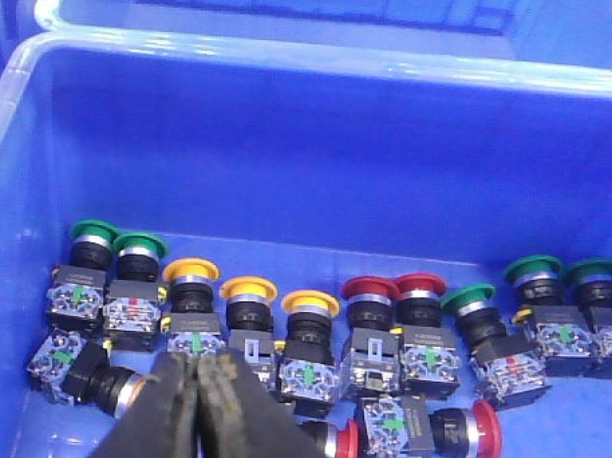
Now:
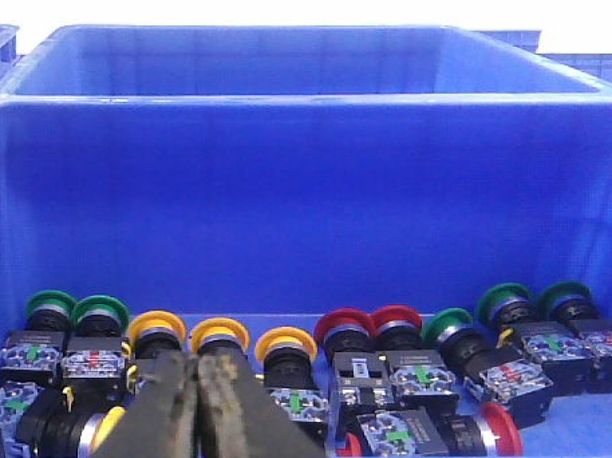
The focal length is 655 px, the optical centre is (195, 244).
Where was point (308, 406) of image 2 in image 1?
[320, 381]
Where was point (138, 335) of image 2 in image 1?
[174, 280]
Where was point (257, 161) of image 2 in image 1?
[313, 124]
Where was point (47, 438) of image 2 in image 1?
[90, 392]
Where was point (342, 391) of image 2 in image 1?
[353, 370]
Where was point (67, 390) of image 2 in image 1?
[107, 343]
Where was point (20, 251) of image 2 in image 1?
[66, 182]
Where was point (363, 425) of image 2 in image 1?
[366, 407]
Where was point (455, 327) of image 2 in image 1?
[477, 304]
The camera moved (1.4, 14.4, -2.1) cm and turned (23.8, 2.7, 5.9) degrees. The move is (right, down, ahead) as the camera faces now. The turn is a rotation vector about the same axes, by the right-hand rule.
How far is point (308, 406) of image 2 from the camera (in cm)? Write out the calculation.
Same point in image 1: (320, 381)
Lens distortion: small
With the camera's turn undone = (320, 381) rotated by (-23.8, -2.7, -5.9) degrees = (341, 693)
Shift in y = 693 - 406 = 287 px
Pixels from centre = 693 - 244 = 449 px
Depth = (focal length × move down - pixels from centre × move ahead) / shift = (655 × 14.4 - 449 × (-2.1)) / 287 = (9432 - (-942.9)) / 287 = 10374.9 / 287 = 36.1 cm
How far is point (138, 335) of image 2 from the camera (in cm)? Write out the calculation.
Same point in image 1: (174, 280)
Lens distortion: small
With the camera's turn undone = (174, 280) rotated by (-23.8, -2.7, -5.9) degrees = (158, 581)
Shift in y = 581 - 335 = 246 px
Pixels from centre = 581 - 244 = 337 px
Depth = (focal length × move down - pixels from centre × move ahead) / shift = (655 × 14.4 - 337 × (-2.1)) / 246 = (9432 - (-707.7)) / 246 = 10139.7 / 246 = 41.2 cm
